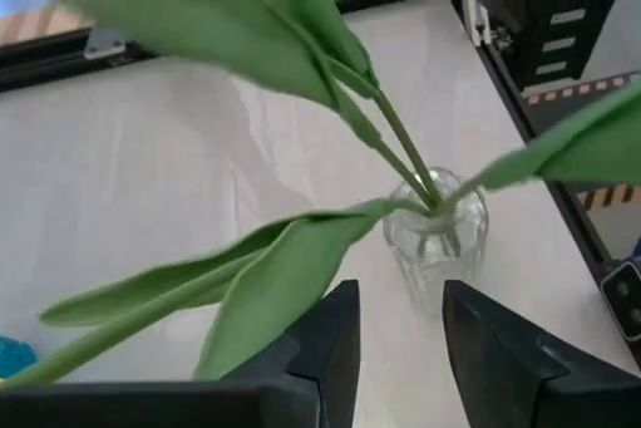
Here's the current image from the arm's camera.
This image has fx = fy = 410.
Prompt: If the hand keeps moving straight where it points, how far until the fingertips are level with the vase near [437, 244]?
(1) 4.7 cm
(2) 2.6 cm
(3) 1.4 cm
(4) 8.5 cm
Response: 4

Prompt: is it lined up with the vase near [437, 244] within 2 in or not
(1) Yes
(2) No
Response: 1

